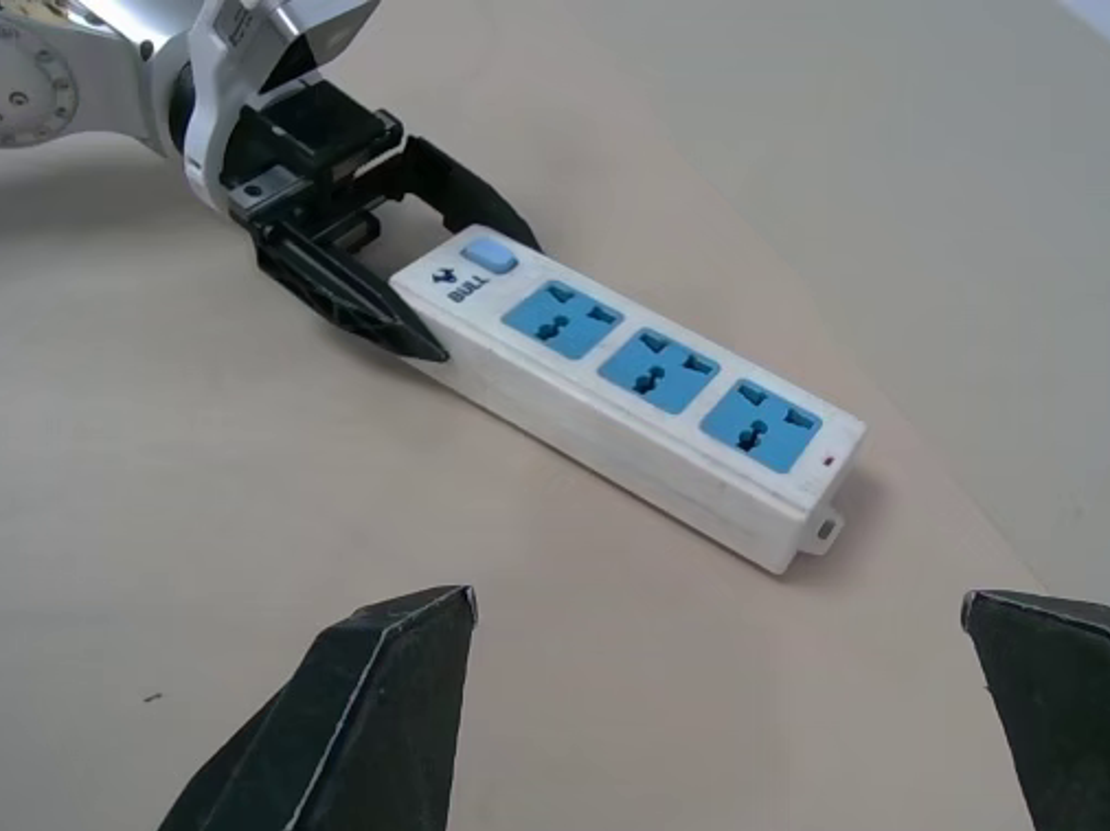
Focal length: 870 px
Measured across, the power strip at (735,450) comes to 6.3 centimeters.
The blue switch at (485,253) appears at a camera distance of 33.2 centimeters.
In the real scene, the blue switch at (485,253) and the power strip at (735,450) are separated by 12.7 centimeters, point to point.
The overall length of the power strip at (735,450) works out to 17.7 centimeters.
